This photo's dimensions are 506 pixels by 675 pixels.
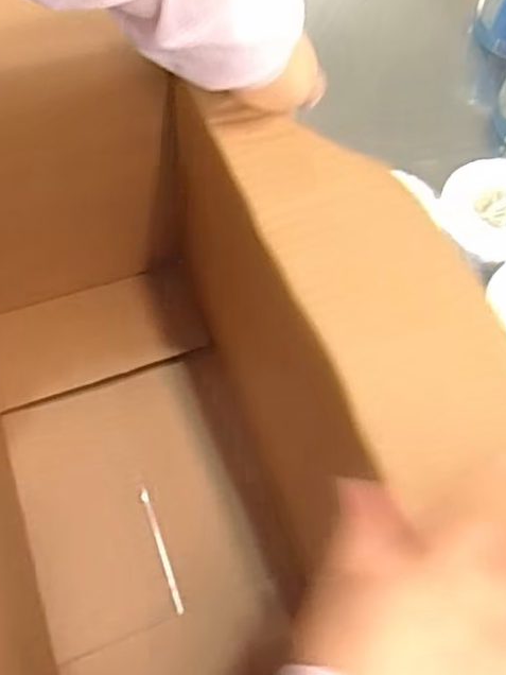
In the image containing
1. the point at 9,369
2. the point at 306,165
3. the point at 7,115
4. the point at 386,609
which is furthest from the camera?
the point at 9,369

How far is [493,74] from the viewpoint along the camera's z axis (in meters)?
0.853

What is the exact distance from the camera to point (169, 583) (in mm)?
645

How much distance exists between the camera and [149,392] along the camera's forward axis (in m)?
0.691

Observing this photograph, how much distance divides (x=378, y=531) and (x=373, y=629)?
0.048m

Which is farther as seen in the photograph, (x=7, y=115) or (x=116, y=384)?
(x=116, y=384)

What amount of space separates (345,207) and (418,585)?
0.659 ft

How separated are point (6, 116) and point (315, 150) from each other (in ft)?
0.689

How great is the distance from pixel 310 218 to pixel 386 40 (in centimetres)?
59.8

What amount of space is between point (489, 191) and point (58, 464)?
1.502ft

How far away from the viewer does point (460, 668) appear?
0.288m

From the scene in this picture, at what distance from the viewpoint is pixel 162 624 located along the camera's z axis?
0.629 meters

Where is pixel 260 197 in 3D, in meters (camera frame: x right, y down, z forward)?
(0.004, -0.080, 0.406)

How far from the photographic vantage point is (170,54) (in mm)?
375

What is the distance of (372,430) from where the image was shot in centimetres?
36.3

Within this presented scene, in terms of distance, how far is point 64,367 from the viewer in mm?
688

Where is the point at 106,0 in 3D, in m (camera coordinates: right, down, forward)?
(-0.070, -0.159, 0.328)

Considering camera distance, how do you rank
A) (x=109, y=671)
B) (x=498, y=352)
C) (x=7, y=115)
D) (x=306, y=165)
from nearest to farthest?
1. (x=498, y=352)
2. (x=306, y=165)
3. (x=7, y=115)
4. (x=109, y=671)

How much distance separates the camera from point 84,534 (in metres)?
0.660

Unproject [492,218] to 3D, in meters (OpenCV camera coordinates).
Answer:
(0.215, -0.107, 0.636)

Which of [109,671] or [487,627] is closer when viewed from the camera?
[487,627]

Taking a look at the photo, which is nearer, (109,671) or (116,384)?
(109,671)

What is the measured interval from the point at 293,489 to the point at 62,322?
26.3 centimetres
